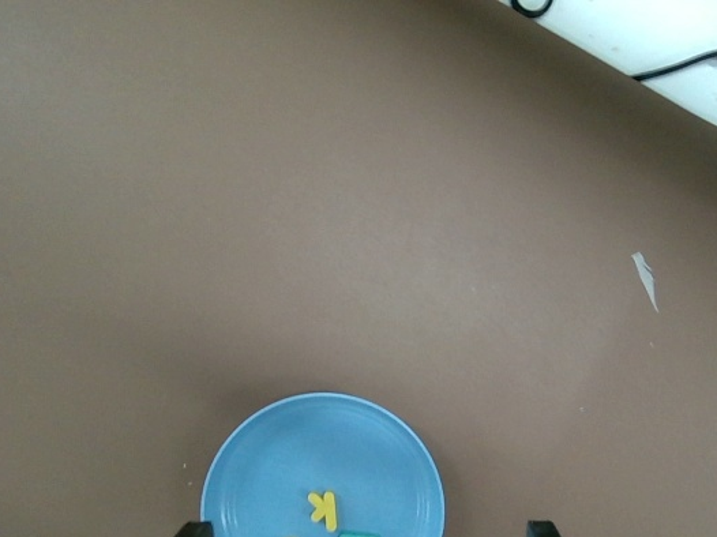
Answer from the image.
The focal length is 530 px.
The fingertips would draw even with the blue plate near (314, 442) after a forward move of 28 cm.
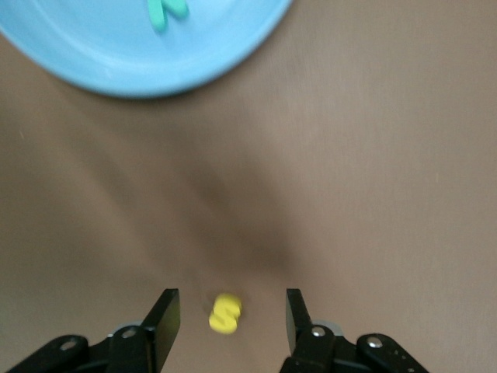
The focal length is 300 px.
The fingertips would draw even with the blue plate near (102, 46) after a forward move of 3 cm.
